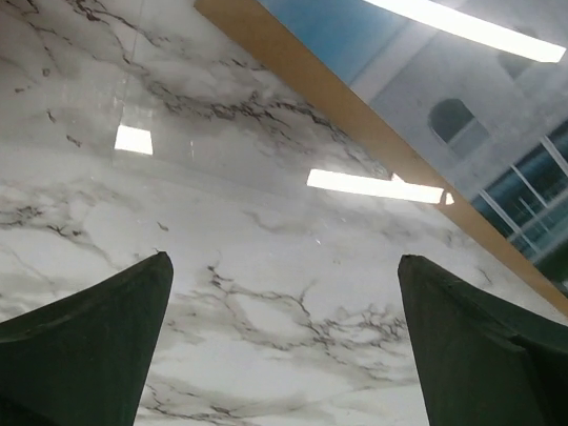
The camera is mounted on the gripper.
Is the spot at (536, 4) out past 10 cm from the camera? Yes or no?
yes

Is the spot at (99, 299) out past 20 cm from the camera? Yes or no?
no

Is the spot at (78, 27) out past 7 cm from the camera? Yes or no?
yes

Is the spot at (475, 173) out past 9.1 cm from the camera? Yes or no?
yes

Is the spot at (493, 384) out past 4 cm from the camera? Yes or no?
yes

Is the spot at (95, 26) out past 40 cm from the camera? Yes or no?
no

